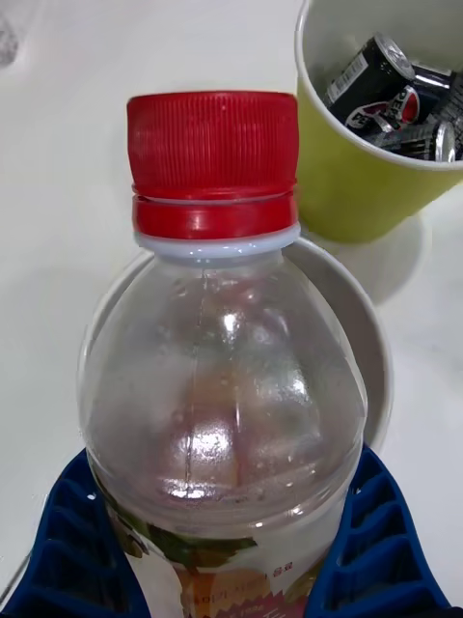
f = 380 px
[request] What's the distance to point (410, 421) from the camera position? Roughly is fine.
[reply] About 18 inches
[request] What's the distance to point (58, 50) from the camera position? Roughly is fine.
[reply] About 22 inches
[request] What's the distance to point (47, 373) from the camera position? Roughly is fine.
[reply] About 18 inches
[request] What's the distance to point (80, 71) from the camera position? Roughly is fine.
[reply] About 21 inches
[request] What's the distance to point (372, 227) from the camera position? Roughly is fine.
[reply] About 17 inches
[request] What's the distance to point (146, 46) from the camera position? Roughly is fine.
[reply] About 22 inches
